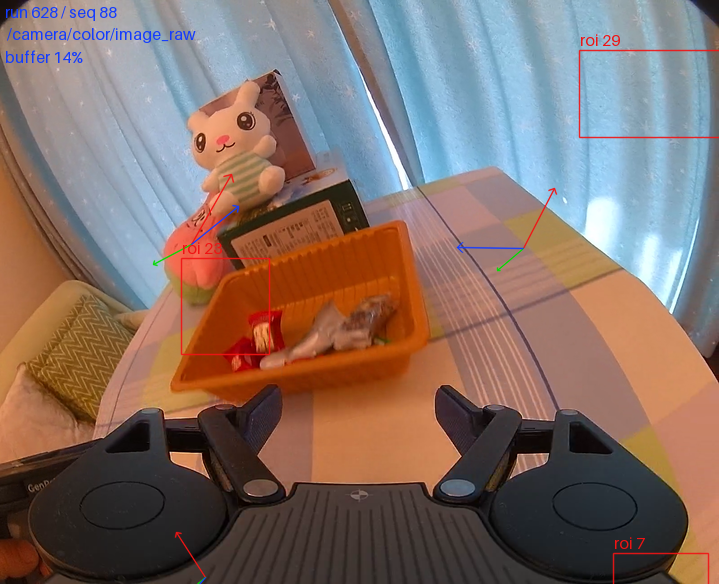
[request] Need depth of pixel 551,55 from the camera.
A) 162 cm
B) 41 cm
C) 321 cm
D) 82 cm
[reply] B) 41 cm
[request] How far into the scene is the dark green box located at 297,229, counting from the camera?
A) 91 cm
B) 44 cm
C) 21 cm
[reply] B) 44 cm
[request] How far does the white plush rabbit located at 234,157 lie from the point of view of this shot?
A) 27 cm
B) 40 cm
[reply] B) 40 cm
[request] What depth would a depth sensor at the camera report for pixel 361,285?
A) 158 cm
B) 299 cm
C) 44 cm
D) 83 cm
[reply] C) 44 cm
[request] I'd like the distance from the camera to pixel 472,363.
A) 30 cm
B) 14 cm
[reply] A) 30 cm
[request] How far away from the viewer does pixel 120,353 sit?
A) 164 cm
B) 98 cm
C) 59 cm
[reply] B) 98 cm
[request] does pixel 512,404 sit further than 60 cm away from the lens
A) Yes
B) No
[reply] B) No
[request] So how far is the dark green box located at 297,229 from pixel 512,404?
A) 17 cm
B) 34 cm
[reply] B) 34 cm
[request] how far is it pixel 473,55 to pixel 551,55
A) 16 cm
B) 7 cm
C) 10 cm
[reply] A) 16 cm
